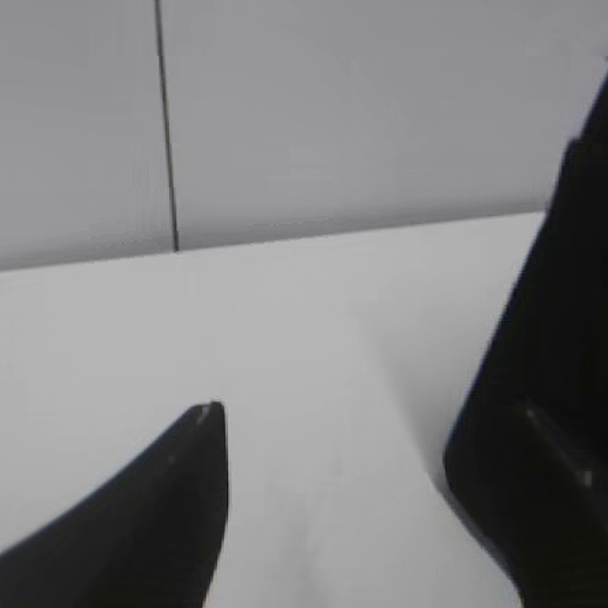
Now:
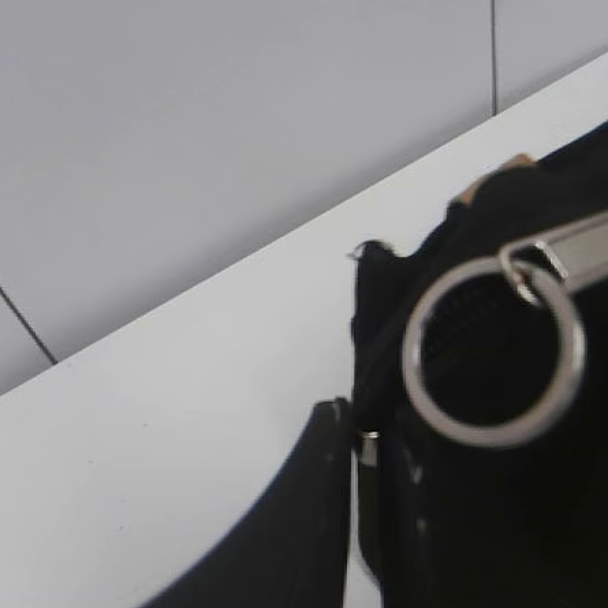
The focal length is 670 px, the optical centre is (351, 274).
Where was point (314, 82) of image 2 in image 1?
[520, 92]
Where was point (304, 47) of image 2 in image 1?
[524, 55]
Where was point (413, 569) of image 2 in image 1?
on the gripper
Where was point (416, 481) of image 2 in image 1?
on the gripper
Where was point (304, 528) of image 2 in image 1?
on the gripper
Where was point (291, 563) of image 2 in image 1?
on the gripper
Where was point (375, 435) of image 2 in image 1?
on the gripper
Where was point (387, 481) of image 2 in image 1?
on the gripper
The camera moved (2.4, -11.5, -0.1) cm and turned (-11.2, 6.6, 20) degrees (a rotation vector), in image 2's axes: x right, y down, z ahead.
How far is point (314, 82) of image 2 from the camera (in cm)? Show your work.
Same point in image 1: (520, 92)
Lens distortion: small
Corrected for the turn = (520, 92) rotated by (11.2, -6.6, -20) degrees = (352, -90)
Disparity in y = -90 - 82 = -172 px
Pixels from centre = -90 - 274 = -364 px
Depth = (focal length * move down - pixels from centre * move ahead) / disparity = (670 * (-11.5) - (-364) * (-0.1)) / (-172) = (-7705 - 36.4) / (-172) = -7741.4 / (-172) = 45.0 cm
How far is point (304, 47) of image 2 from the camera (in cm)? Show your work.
Same point in image 1: (524, 55)
Lens distortion: small
Corrected for the turn = (524, 55) rotated by (11.2, -6.6, -20) degrees = (343, -132)
Disparity in y = -132 - 47 = -179 px
Pixels from centre = -132 - 274 = -406 px
Depth = (focal length * move down - pixels from centre * move ahead) / disparity = (670 * (-11.5) - (-406) * (-0.1)) / (-179) = (-7705 - 40.6) / (-179) = -7745.6 / (-179) = 43.3 cm
